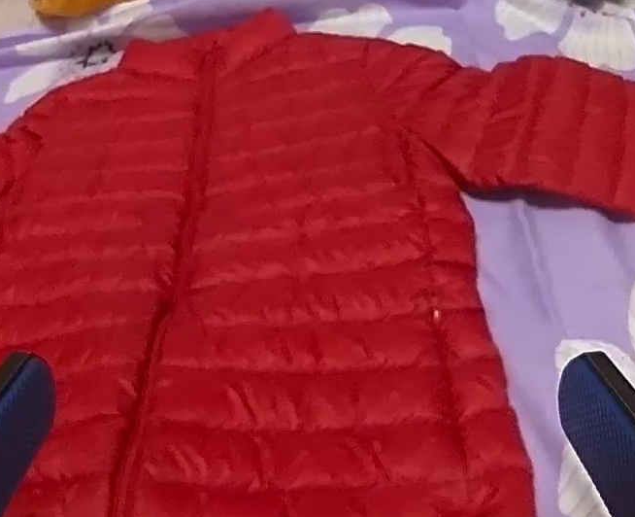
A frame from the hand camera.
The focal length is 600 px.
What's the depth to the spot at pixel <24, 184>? Maybe 28 cm.
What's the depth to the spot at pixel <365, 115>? Maybe 30 cm.
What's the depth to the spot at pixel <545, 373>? Maybe 21 cm.
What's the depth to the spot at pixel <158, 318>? Maybe 23 cm.
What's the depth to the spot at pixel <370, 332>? Maybe 22 cm.
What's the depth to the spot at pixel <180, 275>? Maybe 24 cm.
